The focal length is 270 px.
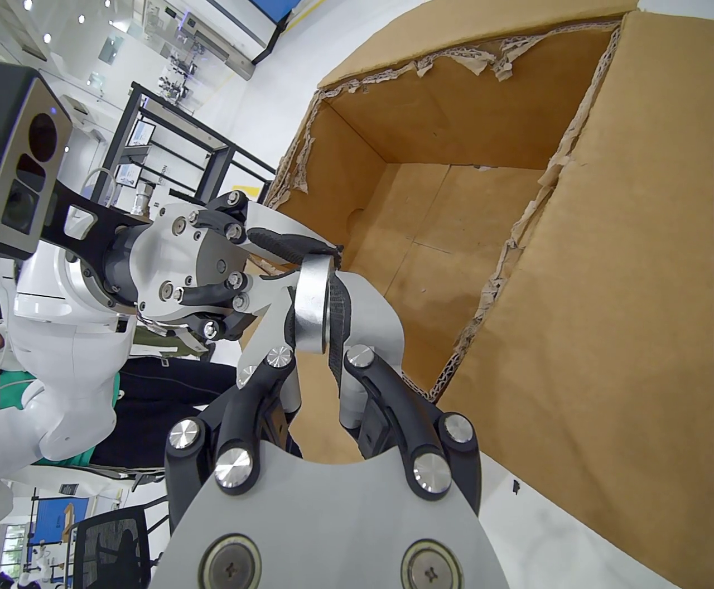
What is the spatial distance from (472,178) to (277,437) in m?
0.34

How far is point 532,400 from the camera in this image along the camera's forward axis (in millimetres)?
107

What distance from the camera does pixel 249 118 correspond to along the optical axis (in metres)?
3.44

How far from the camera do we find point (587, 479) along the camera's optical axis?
91mm

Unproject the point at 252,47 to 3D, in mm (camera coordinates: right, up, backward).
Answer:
(-1266, 3392, -3608)

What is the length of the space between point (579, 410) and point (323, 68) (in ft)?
9.88

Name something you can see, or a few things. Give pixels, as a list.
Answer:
- ring (309, 304)

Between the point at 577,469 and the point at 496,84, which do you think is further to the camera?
the point at 496,84

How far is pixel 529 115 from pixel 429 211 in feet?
0.53

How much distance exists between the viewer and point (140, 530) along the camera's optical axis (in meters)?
1.09

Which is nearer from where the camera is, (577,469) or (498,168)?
(577,469)

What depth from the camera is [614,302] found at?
9.7 cm

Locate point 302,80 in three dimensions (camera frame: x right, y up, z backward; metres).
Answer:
(-0.392, 2.031, -2.563)

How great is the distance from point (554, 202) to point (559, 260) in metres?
0.03

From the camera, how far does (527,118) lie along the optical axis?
20.6 cm

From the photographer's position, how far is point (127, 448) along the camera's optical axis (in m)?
0.63

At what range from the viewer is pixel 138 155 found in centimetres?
213.2

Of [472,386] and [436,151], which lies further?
[436,151]
